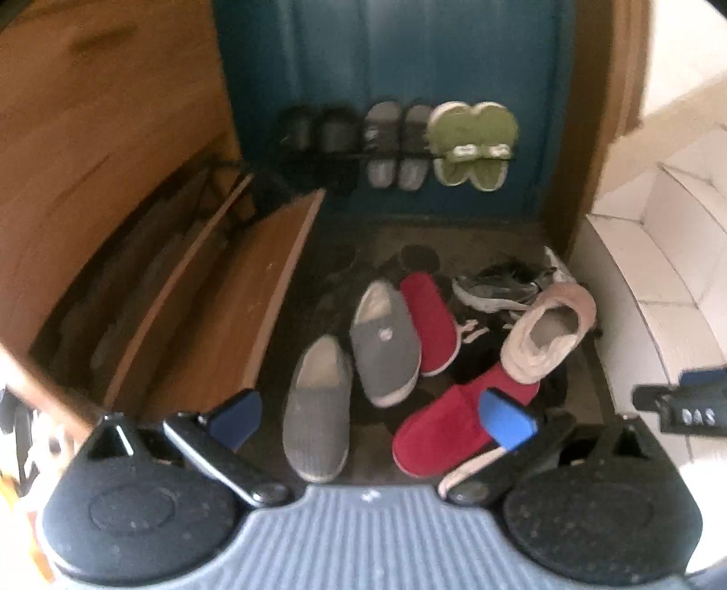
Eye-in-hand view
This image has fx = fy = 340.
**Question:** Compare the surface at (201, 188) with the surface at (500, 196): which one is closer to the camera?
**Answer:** surface at (201, 188)

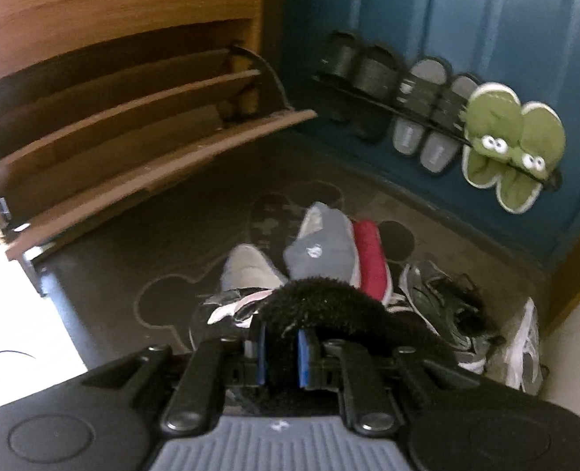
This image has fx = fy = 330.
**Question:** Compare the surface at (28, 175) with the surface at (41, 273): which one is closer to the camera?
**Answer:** surface at (28, 175)

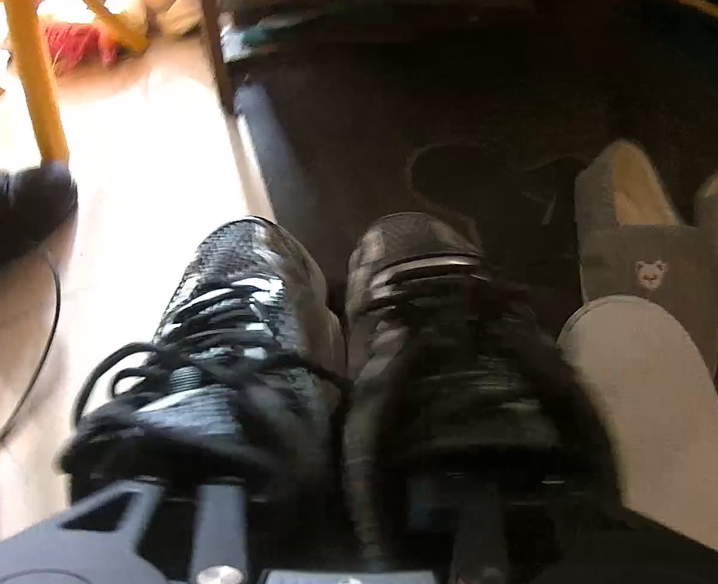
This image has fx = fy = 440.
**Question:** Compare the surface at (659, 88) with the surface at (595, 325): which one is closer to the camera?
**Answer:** surface at (595, 325)

